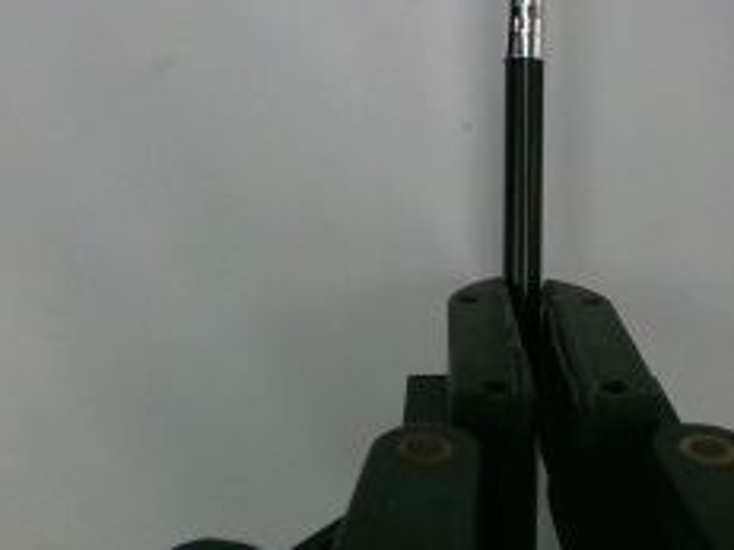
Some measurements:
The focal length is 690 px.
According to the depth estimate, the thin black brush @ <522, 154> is 4.3 inches from the camera.
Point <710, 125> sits 4.5 inches from the camera.
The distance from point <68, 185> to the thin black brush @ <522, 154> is 3.1 inches.
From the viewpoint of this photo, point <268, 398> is 4.9 inches away.
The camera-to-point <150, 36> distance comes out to 5.0 inches.
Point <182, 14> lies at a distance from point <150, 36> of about 0.3 inches.
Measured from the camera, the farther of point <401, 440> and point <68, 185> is point <68, 185>.
